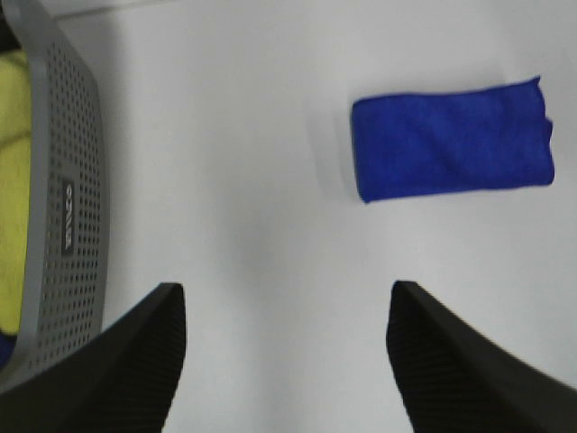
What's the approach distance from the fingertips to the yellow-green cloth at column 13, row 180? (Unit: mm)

191 mm

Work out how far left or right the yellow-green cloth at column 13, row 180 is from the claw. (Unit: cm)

left 18.3 cm

